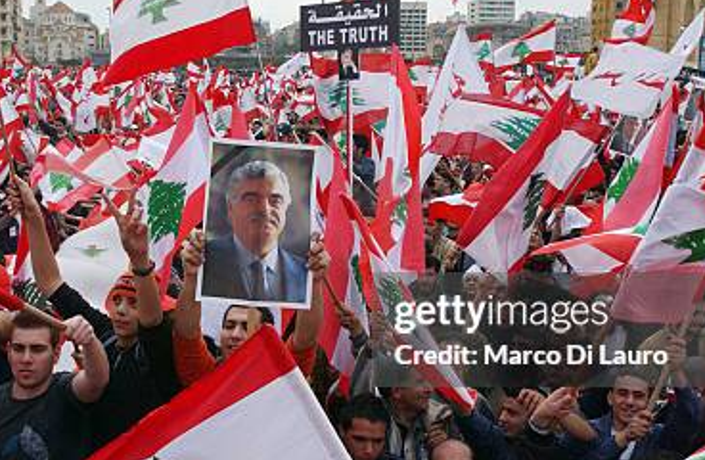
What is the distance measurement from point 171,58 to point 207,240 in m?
2.25

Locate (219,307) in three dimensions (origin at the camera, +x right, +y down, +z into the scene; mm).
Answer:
(-713, 416, 5795)

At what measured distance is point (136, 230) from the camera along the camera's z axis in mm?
4078

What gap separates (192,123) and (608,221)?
111 inches

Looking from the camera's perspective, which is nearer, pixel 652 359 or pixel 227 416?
pixel 227 416

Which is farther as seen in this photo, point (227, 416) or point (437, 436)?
point (437, 436)

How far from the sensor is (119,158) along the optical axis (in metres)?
10.1

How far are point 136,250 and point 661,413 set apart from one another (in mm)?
2719

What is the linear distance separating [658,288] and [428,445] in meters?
1.50

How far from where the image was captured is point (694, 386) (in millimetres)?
5281

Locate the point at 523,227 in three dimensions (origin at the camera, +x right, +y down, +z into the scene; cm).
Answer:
(103, -2, 668)

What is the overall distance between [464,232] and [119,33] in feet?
7.81

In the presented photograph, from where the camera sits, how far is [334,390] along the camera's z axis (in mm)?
5218

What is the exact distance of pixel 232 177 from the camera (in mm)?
4222

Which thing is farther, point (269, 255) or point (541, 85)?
point (541, 85)

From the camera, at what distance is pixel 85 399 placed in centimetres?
406

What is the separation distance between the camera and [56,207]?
32.0 ft

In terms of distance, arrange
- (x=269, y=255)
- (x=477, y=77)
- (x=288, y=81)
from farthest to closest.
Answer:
(x=288, y=81) → (x=477, y=77) → (x=269, y=255)

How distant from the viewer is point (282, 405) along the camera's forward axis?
9.62ft

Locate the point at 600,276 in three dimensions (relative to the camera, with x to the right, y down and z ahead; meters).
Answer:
(1.41, 0.27, 6.35)

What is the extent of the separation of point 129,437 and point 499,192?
390 cm

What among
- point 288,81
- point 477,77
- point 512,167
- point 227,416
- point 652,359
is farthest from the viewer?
point 288,81

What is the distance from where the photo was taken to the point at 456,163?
16137 mm
